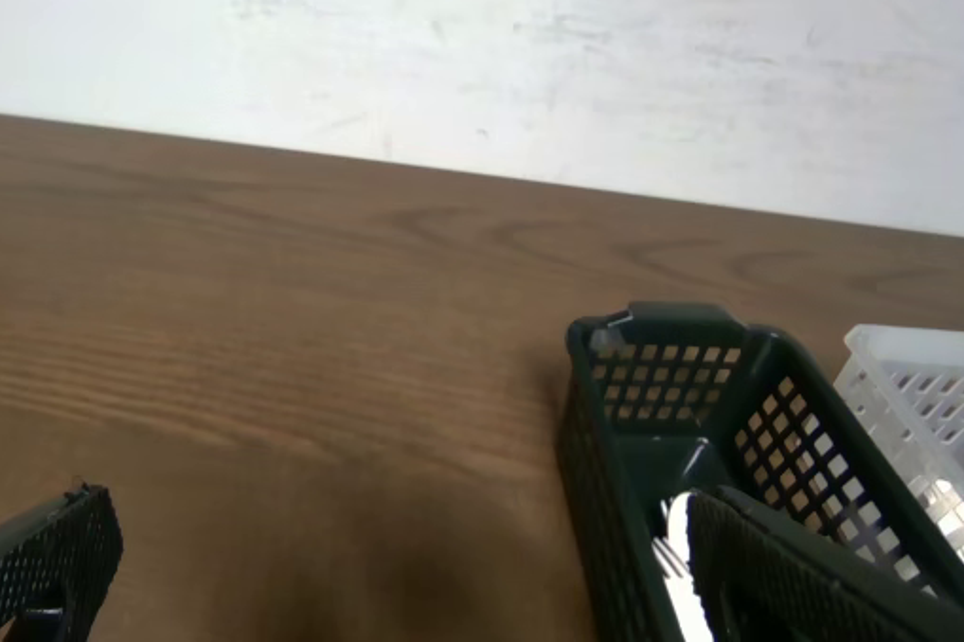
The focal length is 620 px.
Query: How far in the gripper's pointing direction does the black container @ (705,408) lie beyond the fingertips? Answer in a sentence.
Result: The axial distance from the jaws to the black container @ (705,408) is 22.7 cm.
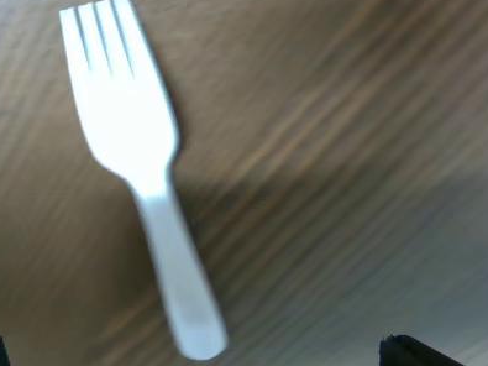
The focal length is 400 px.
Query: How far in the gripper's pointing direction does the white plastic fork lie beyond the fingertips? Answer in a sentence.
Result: The axial distance from the jaws to the white plastic fork is 6.0 cm.
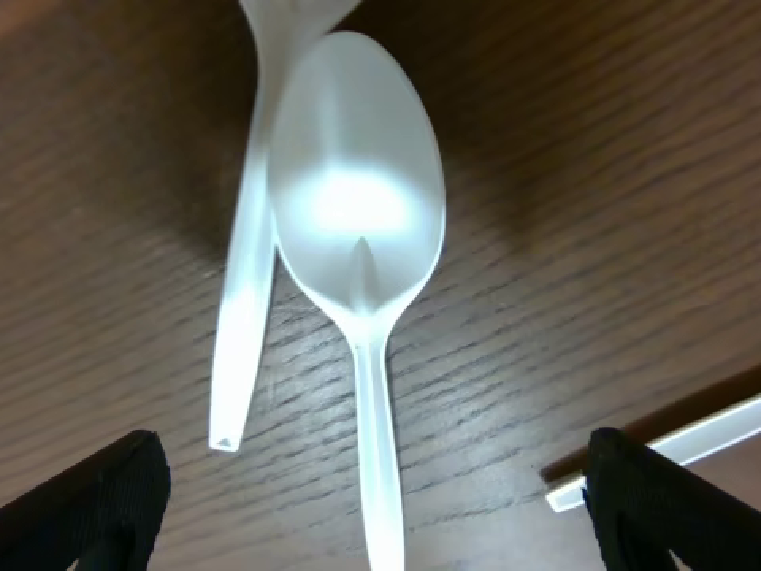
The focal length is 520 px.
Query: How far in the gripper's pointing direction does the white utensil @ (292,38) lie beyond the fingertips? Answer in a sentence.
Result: The axial distance from the jaws to the white utensil @ (292,38) is 4.8 cm.
